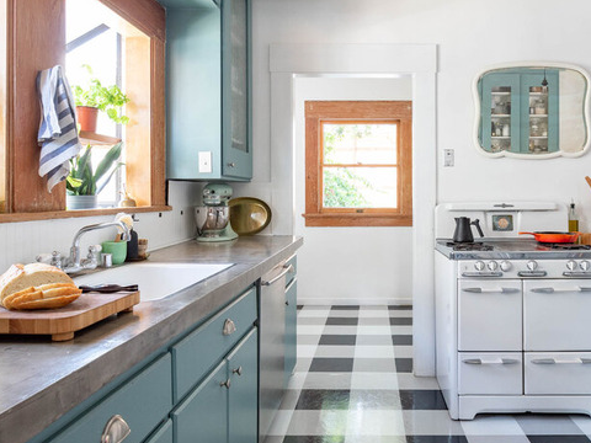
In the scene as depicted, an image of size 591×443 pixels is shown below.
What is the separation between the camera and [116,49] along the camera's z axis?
98.5 inches

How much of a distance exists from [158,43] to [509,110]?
83.1 inches

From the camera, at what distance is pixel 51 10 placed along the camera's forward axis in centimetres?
164

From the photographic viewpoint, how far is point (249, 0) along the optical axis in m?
3.03

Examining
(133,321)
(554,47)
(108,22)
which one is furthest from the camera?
(554,47)

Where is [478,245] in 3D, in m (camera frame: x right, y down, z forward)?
(1.03, 0.13, 2.62)

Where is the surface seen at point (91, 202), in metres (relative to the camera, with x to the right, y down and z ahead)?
(-0.79, -0.08, 1.96)

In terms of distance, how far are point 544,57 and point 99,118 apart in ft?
8.56

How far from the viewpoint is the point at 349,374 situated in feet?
9.98

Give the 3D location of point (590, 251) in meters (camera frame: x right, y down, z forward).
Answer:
(1.49, 0.15, 2.31)

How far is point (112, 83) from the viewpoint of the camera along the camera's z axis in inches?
97.5

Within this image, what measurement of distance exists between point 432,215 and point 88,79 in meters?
2.04

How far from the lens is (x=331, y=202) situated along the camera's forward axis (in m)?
5.02

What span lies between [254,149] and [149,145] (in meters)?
0.82

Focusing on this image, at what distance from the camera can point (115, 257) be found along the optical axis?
1.91 m

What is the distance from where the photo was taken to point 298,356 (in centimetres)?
344

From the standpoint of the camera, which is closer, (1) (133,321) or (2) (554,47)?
(1) (133,321)

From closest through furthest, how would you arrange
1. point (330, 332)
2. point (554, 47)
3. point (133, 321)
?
point (133, 321)
point (554, 47)
point (330, 332)

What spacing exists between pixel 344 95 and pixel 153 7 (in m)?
2.69

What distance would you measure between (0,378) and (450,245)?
232cm

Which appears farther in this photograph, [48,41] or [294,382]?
[294,382]

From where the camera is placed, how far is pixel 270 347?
85.4 inches

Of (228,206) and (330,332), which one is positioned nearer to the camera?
(228,206)
